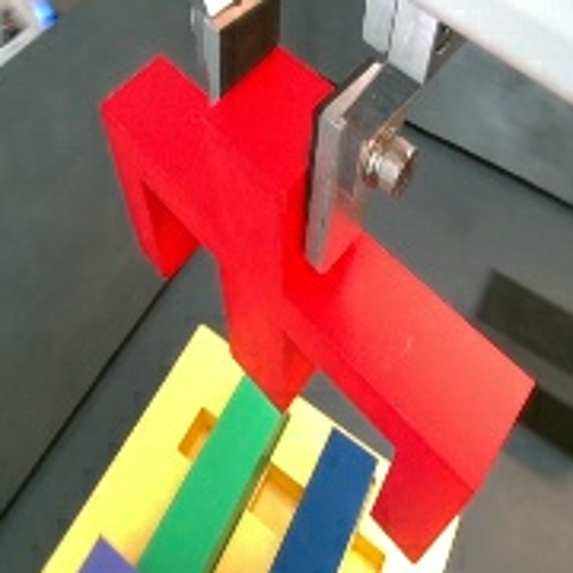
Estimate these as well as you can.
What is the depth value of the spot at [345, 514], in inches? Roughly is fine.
approx. 13 in

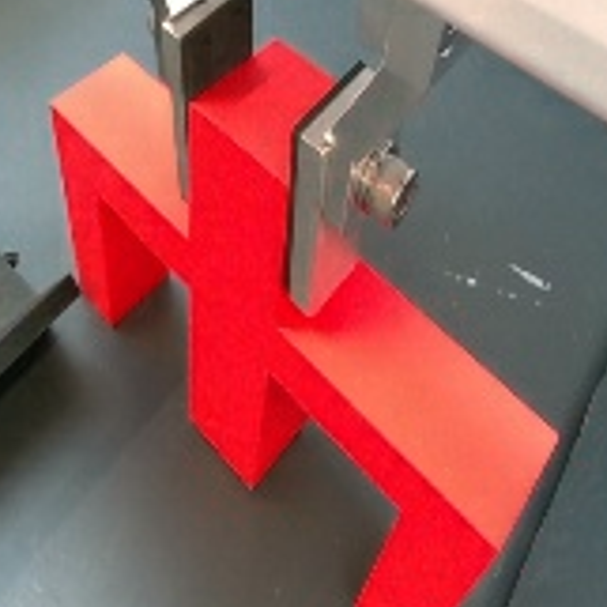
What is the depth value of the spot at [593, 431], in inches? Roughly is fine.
approx. 9 in

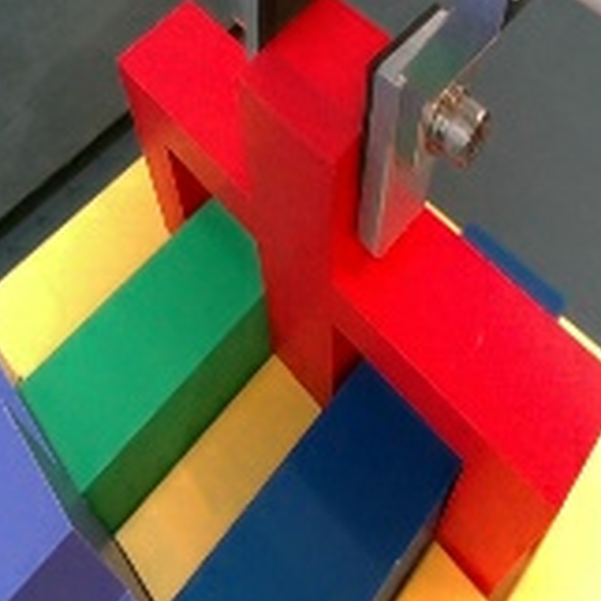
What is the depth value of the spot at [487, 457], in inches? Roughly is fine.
approx. 5 in

